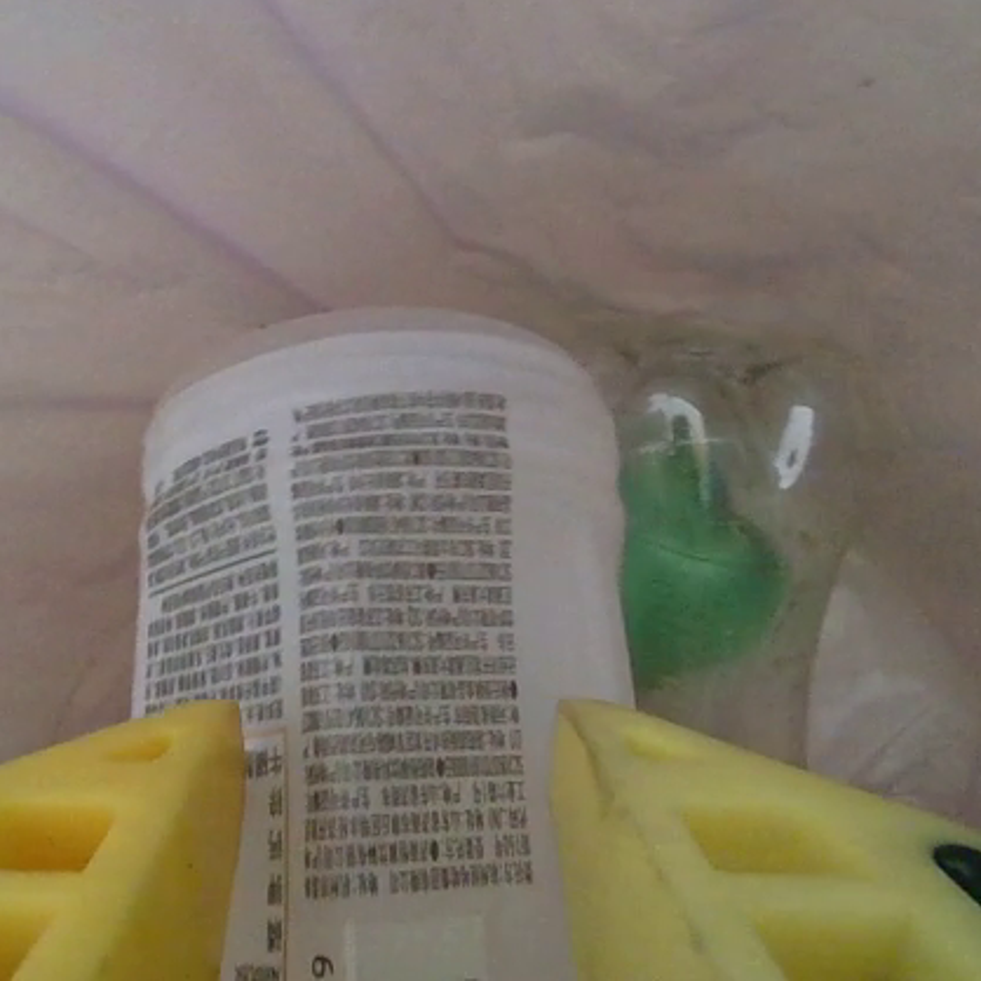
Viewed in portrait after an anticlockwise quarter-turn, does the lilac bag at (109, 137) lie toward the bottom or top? Bottom.
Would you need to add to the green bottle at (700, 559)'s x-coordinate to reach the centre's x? No.
